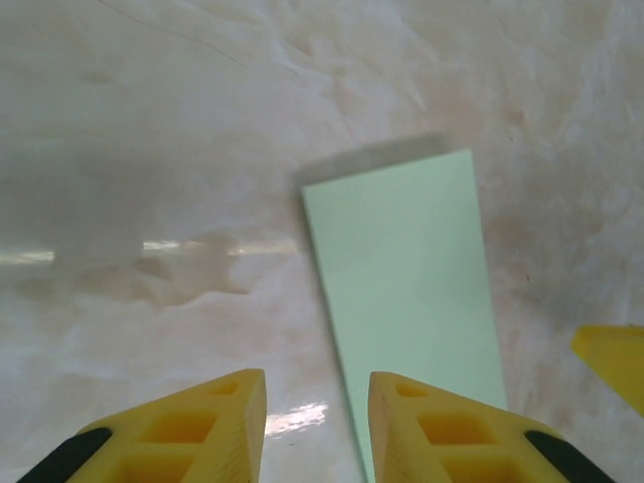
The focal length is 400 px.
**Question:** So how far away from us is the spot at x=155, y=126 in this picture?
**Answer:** 0.148 m

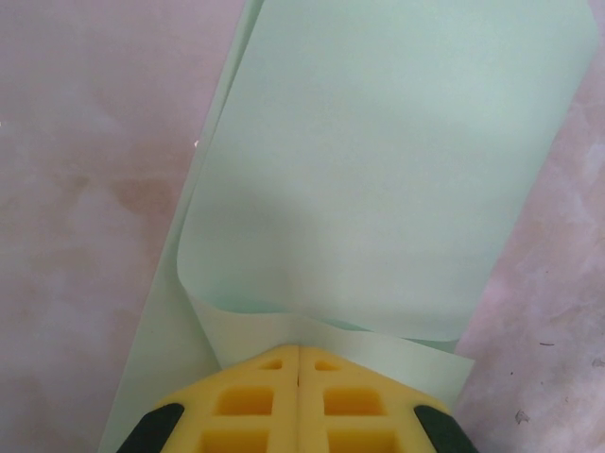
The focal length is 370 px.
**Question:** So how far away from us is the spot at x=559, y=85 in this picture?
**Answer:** 0.109 m

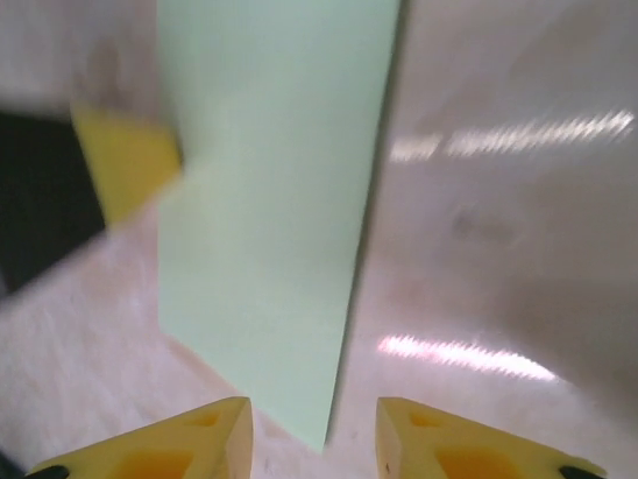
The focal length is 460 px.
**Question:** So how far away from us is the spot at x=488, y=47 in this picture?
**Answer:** 0.094 m

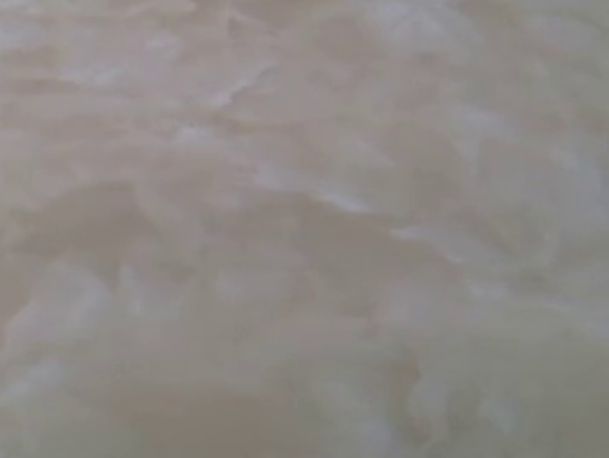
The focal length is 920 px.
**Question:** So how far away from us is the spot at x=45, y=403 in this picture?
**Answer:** 0.257 m

